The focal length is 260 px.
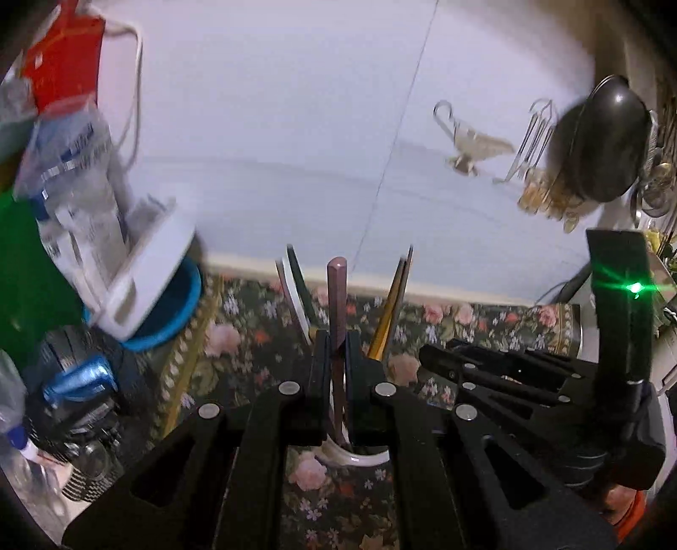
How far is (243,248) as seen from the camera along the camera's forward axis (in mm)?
367

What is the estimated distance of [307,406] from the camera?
0.08 meters

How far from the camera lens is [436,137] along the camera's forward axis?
0.26 m

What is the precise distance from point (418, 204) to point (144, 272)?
32.6 cm

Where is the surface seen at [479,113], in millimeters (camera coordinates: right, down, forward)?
(169, -191, 236)

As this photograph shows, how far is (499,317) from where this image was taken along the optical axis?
42.5cm

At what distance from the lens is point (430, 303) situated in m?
0.43

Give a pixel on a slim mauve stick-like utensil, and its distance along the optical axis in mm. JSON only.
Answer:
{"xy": [337, 292], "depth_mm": 121}

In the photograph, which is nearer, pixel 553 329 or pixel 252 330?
pixel 252 330

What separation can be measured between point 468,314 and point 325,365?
1.400 ft

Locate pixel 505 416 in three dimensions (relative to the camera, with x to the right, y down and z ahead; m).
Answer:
(0.065, 0.056, 0.075)

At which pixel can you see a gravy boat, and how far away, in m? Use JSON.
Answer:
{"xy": [473, 145], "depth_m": 0.265}

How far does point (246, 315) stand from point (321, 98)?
0.995 ft

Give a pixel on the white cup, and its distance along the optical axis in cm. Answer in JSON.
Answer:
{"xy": [364, 459], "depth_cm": 17.3}

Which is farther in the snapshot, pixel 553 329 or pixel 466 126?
pixel 553 329

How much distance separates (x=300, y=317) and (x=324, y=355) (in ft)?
0.27

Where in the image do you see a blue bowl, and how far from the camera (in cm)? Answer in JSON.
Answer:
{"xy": [169, 322], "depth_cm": 26.4}

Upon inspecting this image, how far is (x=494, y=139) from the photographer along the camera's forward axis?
25.6cm

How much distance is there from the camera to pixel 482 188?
305mm

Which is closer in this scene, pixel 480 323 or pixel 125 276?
pixel 125 276

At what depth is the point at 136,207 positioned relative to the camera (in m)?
0.23
